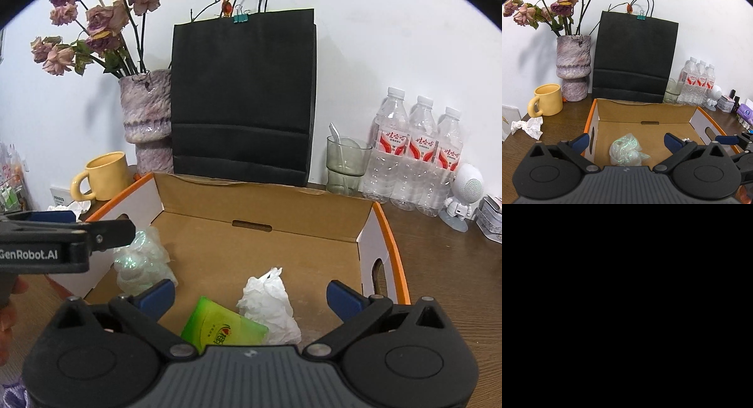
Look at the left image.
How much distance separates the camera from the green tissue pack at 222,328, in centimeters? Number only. 17.2
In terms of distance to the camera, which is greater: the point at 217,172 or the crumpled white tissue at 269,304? point at 217,172
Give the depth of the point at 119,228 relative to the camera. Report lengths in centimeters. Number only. 14.0
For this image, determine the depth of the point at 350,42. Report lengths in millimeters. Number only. 303
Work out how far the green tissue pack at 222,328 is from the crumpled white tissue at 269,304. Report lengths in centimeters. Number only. 4.2
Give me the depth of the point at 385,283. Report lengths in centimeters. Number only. 19.2
